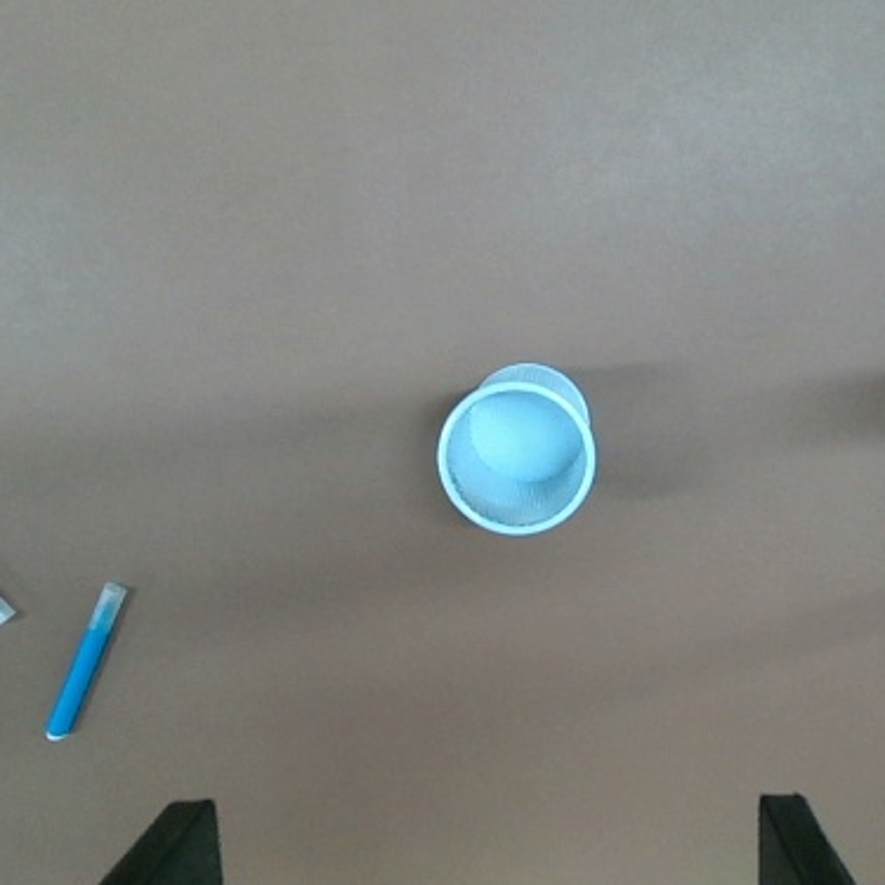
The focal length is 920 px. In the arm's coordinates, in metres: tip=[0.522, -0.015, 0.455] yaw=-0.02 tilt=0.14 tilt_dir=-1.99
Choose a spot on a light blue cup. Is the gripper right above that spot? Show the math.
Light blue cup: pixel (515, 454)
Spot straight below the gripper: (562, 409)
Gap right in the picture ≈ -0.031 m
Gap up in the picture ≈ -0.031 m
Picture right, in the arm's axes = (cos(yaw), sin(yaw)) = (cos(-0.02), sin(-0.02)) = (1.000, -0.020)
Picture up, in the arm's axes = (-sin(yaw), cos(yaw)) = (0.020, 1.000)
Move = gap right × picture right + gap up × picture up = -0.031 × (1.000, -0.020) + (-0.031) × (0.020, 1.000) = (-0.032, -0.030) m
Target = tip + move = (0.522, -0.015) + (-0.032, -0.030) = (0.490, -0.045) m
Distance to move = √((-0.032)² + (-0.030)²) = 0.044 m
Lined up (within 0.02 m)? 0.044 ≥ 0.02, so no
